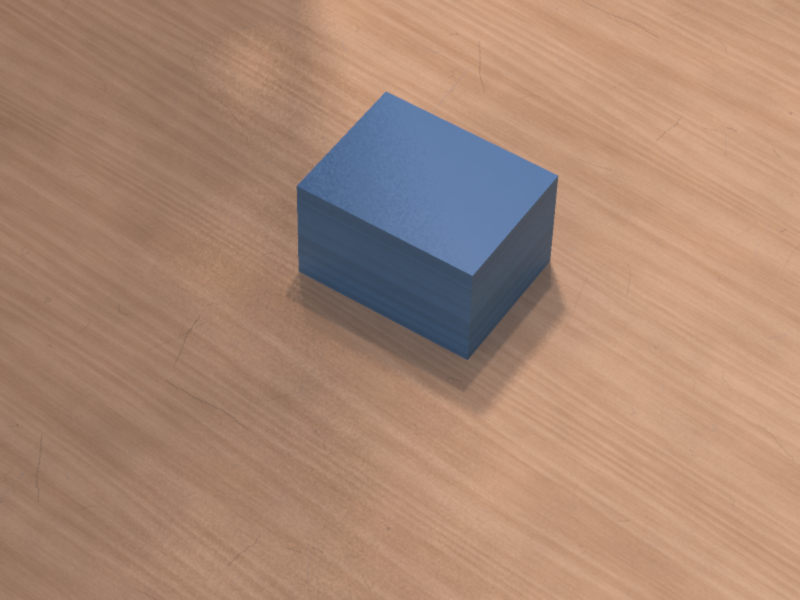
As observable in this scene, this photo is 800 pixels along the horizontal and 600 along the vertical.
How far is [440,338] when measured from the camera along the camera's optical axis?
0.694m

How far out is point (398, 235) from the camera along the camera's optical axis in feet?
2.212

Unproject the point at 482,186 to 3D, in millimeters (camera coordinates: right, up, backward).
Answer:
(22, 31, -686)

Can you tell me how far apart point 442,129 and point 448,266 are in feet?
0.160

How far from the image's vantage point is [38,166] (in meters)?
0.737

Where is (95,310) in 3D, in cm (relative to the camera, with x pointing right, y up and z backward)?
(-8.4, -0.3, -70.2)

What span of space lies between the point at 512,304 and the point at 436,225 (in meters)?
0.041

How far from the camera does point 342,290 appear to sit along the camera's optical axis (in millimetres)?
706

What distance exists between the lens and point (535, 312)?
704 millimetres

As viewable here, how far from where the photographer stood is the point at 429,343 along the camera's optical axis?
0.697 m

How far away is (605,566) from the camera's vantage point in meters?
0.651

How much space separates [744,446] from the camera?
0.676 m

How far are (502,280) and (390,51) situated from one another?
112mm

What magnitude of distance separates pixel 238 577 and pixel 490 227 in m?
0.115

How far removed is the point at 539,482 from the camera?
0.667m

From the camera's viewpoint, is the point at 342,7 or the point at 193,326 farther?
the point at 342,7

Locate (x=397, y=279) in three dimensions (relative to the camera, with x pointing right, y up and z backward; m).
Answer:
(-0.001, 0.006, -0.687)

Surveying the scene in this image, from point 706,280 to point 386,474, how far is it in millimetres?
113

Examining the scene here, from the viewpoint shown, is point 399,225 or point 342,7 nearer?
point 399,225

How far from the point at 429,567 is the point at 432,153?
117mm
